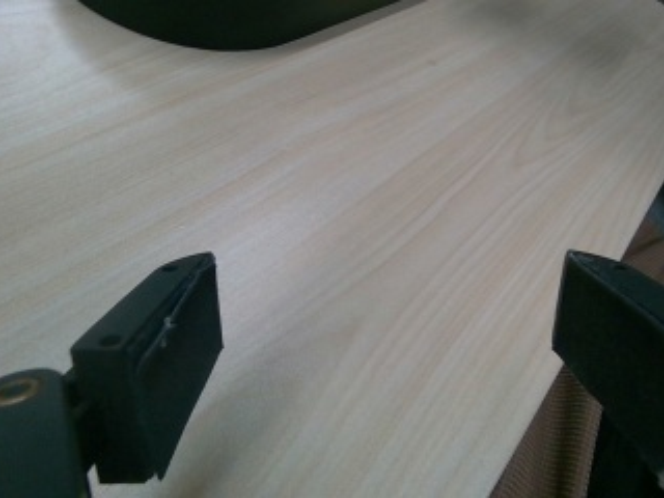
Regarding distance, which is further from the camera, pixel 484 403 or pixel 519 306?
pixel 519 306

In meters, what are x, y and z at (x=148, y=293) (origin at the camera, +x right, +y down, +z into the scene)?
(-0.033, 0.008, 0.082)

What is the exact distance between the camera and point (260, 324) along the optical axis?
154mm

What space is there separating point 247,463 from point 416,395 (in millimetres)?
61

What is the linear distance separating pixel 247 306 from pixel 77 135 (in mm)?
93

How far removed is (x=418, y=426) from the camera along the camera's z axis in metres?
0.151

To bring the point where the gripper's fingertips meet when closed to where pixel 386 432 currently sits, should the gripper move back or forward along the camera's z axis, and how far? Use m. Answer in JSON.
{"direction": "forward", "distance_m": 0.035}

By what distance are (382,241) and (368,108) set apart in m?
0.080

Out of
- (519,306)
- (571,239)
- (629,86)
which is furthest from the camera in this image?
(629,86)

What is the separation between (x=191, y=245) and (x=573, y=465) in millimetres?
208

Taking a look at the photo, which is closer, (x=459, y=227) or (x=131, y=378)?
(x=131, y=378)

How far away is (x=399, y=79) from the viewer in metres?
0.250

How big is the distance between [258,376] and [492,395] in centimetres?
8.7

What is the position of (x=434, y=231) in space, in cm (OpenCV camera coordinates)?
(4.6, -0.8, 19.9)

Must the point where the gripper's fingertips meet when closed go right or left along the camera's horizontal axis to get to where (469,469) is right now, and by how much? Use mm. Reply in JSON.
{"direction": "right", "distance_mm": 33}

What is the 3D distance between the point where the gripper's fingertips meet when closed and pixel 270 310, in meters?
0.059

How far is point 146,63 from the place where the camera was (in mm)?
201

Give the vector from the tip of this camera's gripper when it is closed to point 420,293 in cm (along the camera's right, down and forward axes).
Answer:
(2.2, 1.1, 6.7)

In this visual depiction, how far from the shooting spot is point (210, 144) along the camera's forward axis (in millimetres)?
188

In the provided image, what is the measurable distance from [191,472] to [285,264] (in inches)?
2.92

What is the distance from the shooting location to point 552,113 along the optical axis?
0.279 m

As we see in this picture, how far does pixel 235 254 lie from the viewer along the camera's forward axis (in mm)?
165

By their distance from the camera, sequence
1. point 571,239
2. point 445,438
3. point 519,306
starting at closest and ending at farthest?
1. point 445,438
2. point 519,306
3. point 571,239

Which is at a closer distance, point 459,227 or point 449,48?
point 459,227

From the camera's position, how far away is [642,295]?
7.4cm

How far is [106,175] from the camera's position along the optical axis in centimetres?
16.7

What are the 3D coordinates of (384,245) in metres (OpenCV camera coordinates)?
(0.022, -0.001, 0.186)
